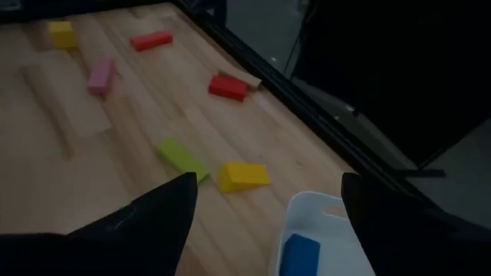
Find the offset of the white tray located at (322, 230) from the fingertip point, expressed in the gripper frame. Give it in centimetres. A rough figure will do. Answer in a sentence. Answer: Using the gripper's own axes, the move from the fingertips to the white tray is 7 cm right, 14 cm down and 13 cm forward.
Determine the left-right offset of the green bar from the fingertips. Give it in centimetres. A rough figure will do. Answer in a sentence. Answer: For the fingers to line up with the green bar, the hand should shift 9 cm left.
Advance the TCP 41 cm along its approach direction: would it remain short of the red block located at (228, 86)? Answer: No
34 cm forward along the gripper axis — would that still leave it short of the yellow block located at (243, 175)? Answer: No
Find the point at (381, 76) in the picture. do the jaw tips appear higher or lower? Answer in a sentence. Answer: In the picture, the jaw tips appear lower than the point at (381, 76).
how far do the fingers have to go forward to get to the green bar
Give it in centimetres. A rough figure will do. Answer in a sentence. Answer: The axial distance from the jaws to the green bar is 19 cm.
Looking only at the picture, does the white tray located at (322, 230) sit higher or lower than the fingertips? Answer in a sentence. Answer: In the picture, the white tray located at (322, 230) appears lower than the fingertips.
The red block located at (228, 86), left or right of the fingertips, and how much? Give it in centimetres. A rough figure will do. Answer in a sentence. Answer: Compared with the fingertips, the red block located at (228, 86) sits off to the side by 4 cm left.
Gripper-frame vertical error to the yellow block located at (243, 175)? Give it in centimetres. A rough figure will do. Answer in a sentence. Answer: The up/down offset of the yellow block located at (243, 175) from the tool axis, in the end effector's frame, is 9 cm down.
